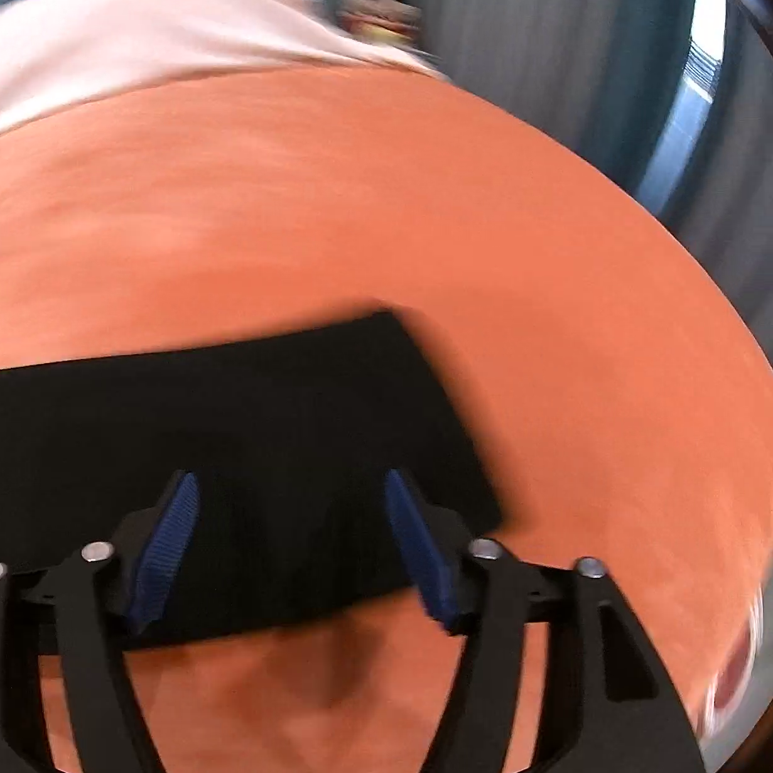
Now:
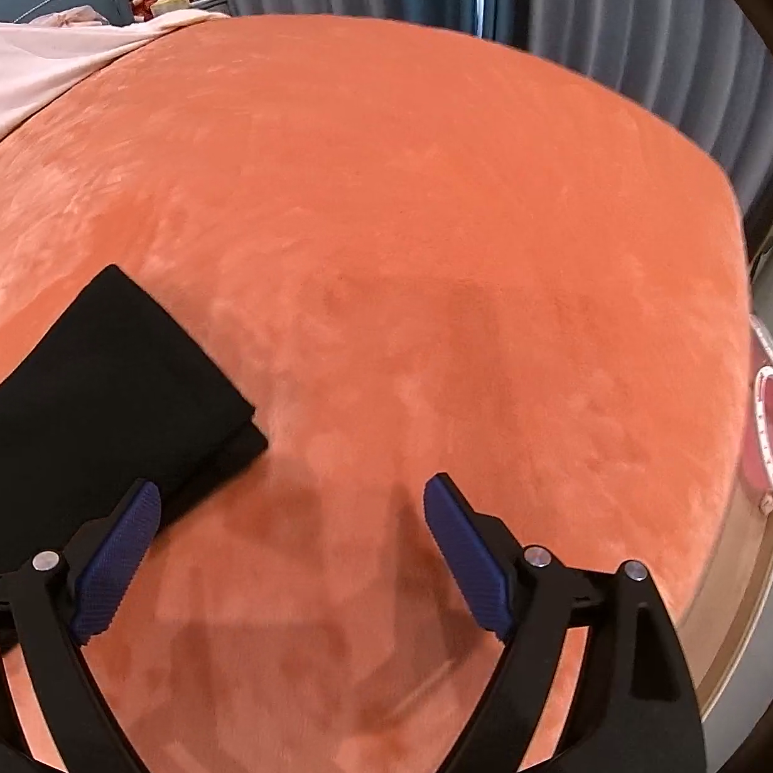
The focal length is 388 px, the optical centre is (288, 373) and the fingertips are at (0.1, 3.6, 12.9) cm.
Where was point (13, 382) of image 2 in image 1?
[181, 354]
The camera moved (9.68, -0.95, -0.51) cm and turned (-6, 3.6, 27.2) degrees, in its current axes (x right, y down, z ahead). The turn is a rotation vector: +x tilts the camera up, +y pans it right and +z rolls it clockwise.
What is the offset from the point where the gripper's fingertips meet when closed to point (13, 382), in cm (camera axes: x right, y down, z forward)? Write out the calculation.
Match in image 1: (181, 354)
Lens distortion: too large to triangulate
Estimated depth ~ 17.4 cm
Right of the camera ~ -15.1 cm
Down from the camera ~ 0.5 cm
Offset = (right, down, depth) - fingertips = (-15.1, 0.5, 17.4) - (0.1, 3.6, 12.9) = (-15.2, -3.1, 4.5) cm
Would the fingertips close on that exact spot? no
